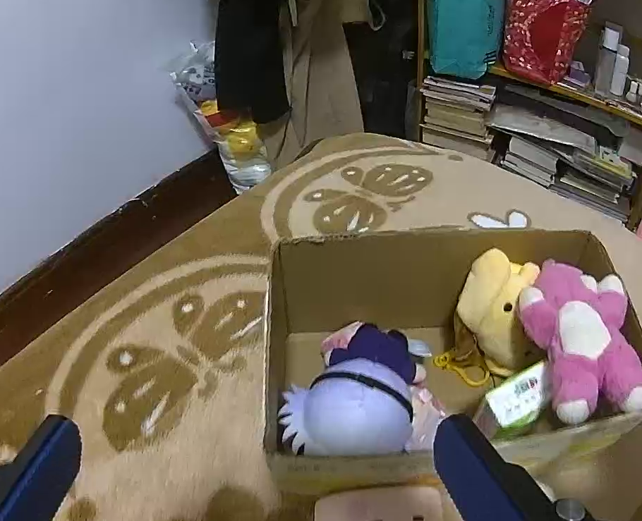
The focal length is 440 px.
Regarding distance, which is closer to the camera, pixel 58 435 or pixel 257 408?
pixel 58 435

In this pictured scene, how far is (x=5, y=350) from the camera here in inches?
36.31

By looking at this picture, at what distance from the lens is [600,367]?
20.9 cm

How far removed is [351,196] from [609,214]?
3.097 ft

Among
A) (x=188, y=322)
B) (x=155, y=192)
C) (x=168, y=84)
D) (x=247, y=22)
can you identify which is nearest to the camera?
(x=188, y=322)

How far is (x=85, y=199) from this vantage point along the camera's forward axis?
1077 mm

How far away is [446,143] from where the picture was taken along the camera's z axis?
1179 mm

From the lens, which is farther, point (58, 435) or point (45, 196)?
point (45, 196)

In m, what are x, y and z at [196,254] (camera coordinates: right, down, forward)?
(-0.135, -0.008, 0.461)

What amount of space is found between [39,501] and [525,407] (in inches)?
9.84

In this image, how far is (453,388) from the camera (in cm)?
32.3

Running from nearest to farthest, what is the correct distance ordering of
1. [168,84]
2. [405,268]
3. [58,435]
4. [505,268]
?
[58,435] < [505,268] < [405,268] < [168,84]

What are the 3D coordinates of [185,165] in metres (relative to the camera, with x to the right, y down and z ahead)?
(-0.427, -0.313, 1.336)

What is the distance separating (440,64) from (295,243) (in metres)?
0.957

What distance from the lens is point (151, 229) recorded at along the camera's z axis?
4.231 ft

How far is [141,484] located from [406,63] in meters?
1.212

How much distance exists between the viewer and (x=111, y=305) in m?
0.406

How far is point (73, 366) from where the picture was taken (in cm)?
34.7

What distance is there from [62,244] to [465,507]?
1.240 meters

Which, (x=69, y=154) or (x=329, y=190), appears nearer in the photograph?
(x=329, y=190)

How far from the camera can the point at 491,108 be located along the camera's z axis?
109.5 cm

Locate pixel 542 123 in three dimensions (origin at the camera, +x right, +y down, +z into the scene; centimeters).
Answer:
(61.3, -37.9, 103.9)

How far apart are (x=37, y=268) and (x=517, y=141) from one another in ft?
4.482
